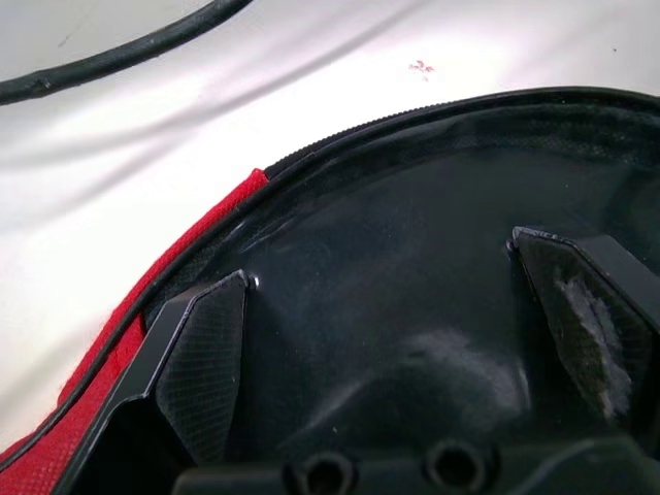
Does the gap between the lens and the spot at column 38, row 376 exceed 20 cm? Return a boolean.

False

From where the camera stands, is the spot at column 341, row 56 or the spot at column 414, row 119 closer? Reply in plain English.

the spot at column 414, row 119

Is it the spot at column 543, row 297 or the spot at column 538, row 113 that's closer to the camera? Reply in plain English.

I'd say the spot at column 543, row 297.

